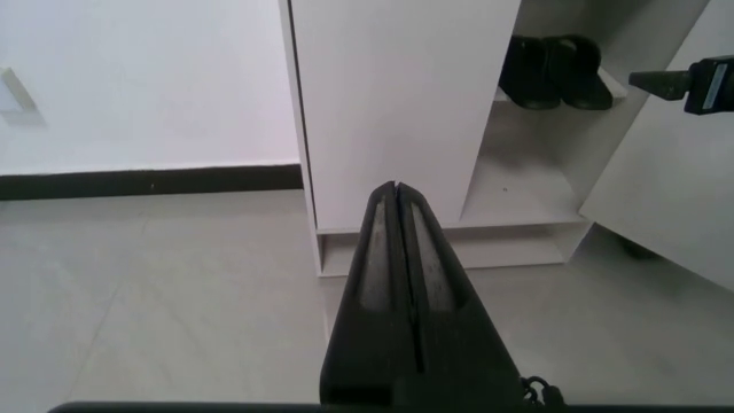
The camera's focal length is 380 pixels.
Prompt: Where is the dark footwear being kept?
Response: On a cabinet shelf

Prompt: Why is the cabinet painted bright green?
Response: The cabinet isn't green; it's white.

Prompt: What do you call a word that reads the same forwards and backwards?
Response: A palindrome

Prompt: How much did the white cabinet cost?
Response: Can't tell from the photo

Prompt: How much distance separates the camera from the spot at pixel (190, 85)? Answer in a sentence.
Response: The depth of the spot at pixel (190, 85) is 0.595 m.

